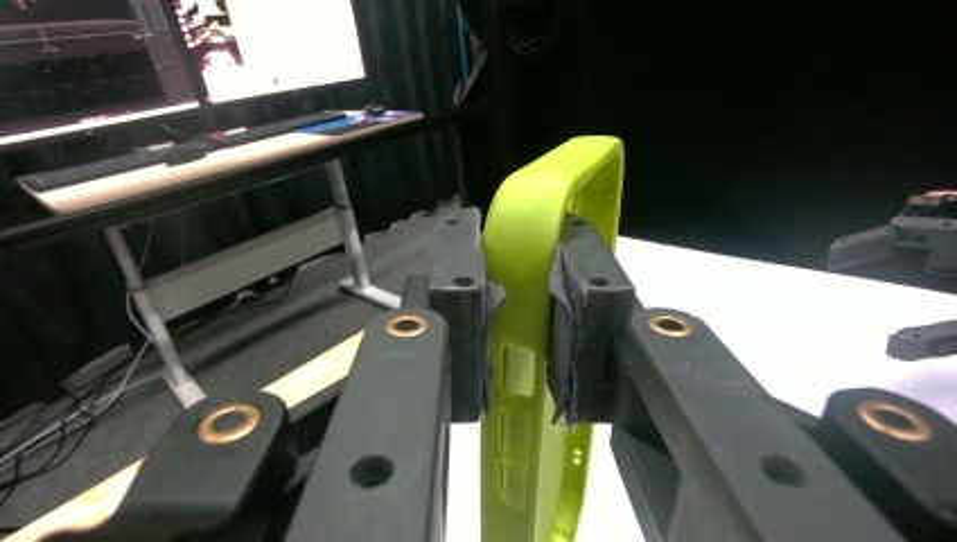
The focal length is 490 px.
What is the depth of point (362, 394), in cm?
6.3
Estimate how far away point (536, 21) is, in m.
1.43
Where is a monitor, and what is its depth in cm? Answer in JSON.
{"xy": [276, 46], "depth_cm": 160.8}
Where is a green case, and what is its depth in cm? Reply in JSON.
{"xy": [569, 184], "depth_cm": 10.5}
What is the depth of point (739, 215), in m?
1.18
